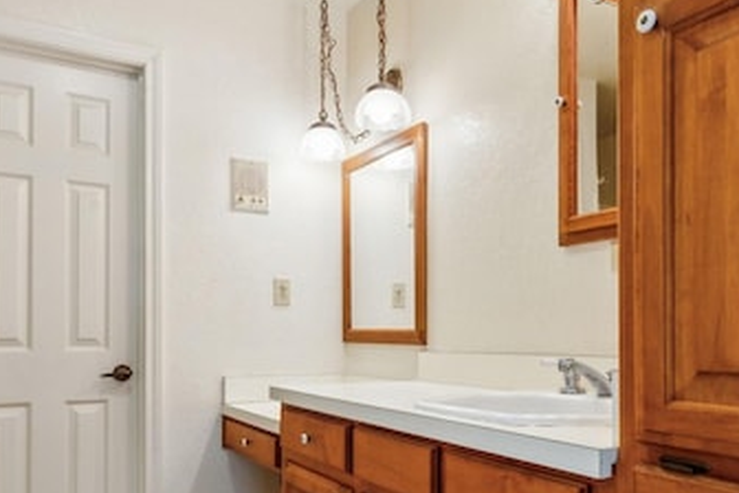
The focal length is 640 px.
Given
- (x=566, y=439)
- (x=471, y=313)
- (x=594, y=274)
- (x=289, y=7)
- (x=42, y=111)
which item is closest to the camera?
(x=566, y=439)

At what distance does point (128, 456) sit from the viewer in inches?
88.4

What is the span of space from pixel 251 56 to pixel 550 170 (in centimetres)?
140

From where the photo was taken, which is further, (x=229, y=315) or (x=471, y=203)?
(x=229, y=315)

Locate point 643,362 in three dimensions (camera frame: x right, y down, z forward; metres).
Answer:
(0.36, 0.15, 0.81)

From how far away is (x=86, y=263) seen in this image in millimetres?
2272

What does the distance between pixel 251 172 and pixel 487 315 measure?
45.2 inches

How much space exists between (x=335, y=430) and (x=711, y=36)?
1080 mm

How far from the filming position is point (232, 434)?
7.37 feet

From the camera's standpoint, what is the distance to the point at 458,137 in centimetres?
206

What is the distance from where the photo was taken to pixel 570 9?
1.67m

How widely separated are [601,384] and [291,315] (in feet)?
4.68

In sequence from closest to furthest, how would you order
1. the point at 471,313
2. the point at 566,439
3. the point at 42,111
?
the point at 566,439, the point at 471,313, the point at 42,111

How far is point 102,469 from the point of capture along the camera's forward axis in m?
2.20

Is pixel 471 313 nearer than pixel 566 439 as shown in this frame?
No

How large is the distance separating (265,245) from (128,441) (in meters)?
0.89

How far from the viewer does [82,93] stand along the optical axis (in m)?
2.36

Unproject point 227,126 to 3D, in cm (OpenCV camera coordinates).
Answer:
(-54, -44, 252)

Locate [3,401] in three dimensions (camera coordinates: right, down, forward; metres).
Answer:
(-1.23, 0.53, 2.10)

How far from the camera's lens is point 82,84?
2363 mm

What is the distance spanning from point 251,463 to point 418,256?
1.05 metres

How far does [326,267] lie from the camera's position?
2.62m

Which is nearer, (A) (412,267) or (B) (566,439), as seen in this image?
(B) (566,439)
